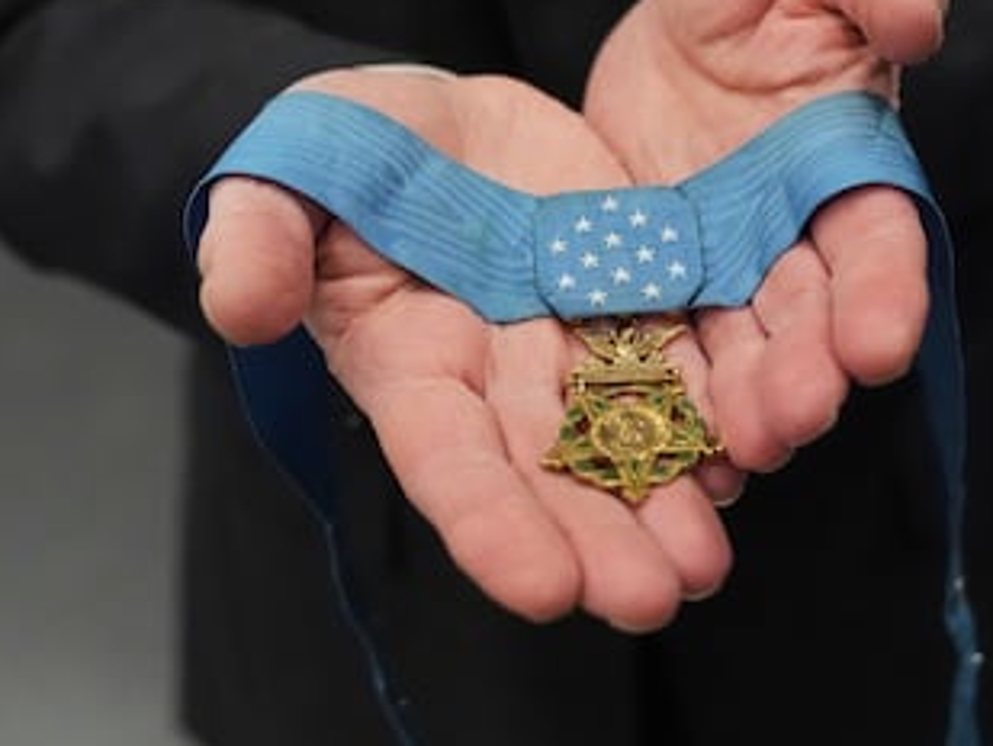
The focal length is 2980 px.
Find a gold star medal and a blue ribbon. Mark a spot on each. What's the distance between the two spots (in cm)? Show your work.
Gold star medal: at (628, 413), depth ≈ 67.4 cm
Blue ribbon: at (586, 281), depth ≈ 69.7 cm
Offset in the image plane ≈ 3.1 cm
Depth offset = 69.7 - 67.4 = 2.3 cm
Total distance = √(offset in the image plane² + depth offset²) = √(3.1² + 2.3²) = 3.9 cm
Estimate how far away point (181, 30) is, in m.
0.774
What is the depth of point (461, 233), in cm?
69.2
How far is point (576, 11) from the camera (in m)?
0.808
